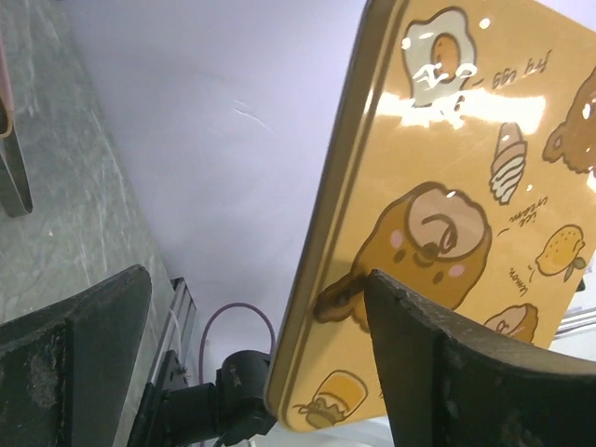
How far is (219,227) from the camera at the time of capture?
0.698 metres

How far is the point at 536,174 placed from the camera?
0.585 feet

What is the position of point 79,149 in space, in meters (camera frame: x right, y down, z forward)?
(-0.254, -0.086, 0.449)

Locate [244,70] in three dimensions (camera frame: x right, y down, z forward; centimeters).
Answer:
(-8.3, -23.5, 61.3)

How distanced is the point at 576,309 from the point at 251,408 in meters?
0.768

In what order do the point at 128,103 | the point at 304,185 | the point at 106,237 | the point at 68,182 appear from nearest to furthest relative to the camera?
the point at 68,182, the point at 106,237, the point at 128,103, the point at 304,185

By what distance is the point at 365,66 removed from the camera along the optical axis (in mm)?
129

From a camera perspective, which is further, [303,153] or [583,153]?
[303,153]

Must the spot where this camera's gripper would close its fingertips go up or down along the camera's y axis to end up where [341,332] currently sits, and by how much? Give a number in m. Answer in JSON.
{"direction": "down", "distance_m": 0.024}

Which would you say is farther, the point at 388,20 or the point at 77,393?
the point at 388,20

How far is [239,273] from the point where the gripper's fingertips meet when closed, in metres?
0.596

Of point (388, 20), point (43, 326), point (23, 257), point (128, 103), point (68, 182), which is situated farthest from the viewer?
point (128, 103)

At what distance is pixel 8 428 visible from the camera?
2.60 inches

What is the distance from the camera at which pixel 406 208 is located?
151 millimetres

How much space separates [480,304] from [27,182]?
33.2cm

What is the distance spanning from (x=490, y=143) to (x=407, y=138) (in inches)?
1.63

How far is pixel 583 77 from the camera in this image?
0.560 ft

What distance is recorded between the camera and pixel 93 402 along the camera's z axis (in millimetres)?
99

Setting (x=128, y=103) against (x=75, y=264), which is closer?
(x=75, y=264)

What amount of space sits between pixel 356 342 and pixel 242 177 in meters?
0.535

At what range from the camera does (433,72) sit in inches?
5.40

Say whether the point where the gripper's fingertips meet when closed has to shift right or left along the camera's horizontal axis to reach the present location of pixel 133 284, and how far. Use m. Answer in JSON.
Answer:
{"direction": "left", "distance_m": 0.038}

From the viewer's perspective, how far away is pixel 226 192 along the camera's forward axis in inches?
26.66

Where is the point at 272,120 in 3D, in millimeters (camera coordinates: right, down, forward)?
(-42, -165, 645)

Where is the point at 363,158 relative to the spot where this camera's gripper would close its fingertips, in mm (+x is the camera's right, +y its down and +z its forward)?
(38, -40, -13)

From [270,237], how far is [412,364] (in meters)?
0.619

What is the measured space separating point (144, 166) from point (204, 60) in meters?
0.194
